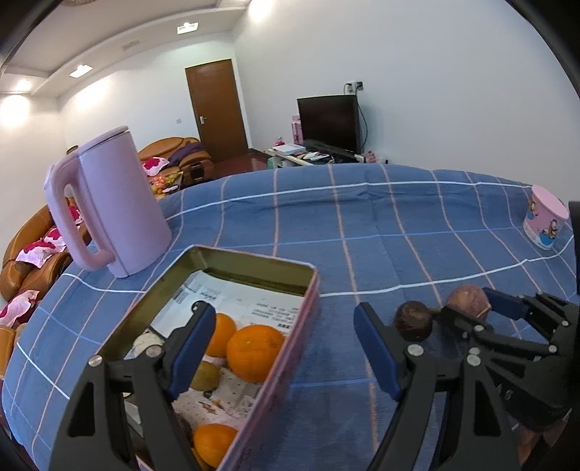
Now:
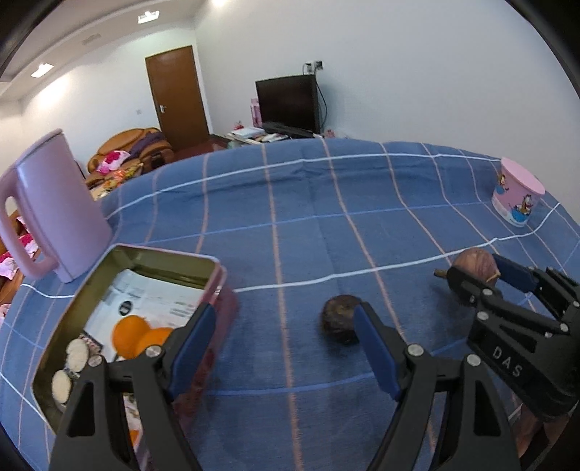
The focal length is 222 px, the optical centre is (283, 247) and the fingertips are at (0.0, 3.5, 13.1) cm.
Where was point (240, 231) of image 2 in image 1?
[313, 244]
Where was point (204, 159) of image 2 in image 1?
[274, 174]
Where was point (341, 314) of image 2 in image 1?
[413, 316]
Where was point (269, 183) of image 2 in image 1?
[337, 202]
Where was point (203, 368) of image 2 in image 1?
[293, 363]
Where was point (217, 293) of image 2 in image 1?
[313, 297]
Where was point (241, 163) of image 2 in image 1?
[310, 182]
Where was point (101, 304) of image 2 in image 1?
[171, 301]
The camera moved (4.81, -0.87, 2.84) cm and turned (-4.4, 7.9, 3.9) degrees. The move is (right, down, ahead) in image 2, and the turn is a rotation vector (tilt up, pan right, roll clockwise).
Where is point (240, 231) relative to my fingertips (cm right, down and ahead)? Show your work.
Match in image 1: (313, 244)
Lens distortion: small
Without the rotation = (313, 244) rotated by (4.4, -7.9, -3.9) degrees = (281, 226)
Parallax in x = 281 - 240 = 41 px
Pixels from centre = 281 - 283 = -2 px
Depth = (focal length * move right - pixels from centre * move ahead) / parallax = (222 * 4.81 - (-2) * 2.84) / 41 = (1067.82 - (-5.68)) / 41 = 1073.5 / 41 = 26.2 cm
Right of the camera = (x - centre x) * depth / focal length = (240 - 283) * 26.2 / 222 = -5.1 cm
Down from the camera = (y - centre y) * depth / focal length = (231 - 247) * 26.2 / 222 = -1.9 cm
Offset = (right, down, depth) - fingertips = (-5.1, -1.9, 26.2) - (0.0, 3.5, 13.1) = (-5.1, -5.4, 13.1) cm
Would the fingertips close on that exact spot? no
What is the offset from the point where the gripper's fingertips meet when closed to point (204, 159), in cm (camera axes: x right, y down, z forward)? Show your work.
Match in image 1: (274, 174)
Lens distortion: too large to triangulate
Estimated depth: about 30.3 cm
Right of the camera: about -12.0 cm
Down from the camera: about -13.4 cm
Offset = (right, down, depth) - fingertips = (-12.0, -13.4, 30.3) - (0.0, 3.5, 13.1) = (-12.0, -16.9, 17.2) cm
Would the fingertips close on that exact spot? no
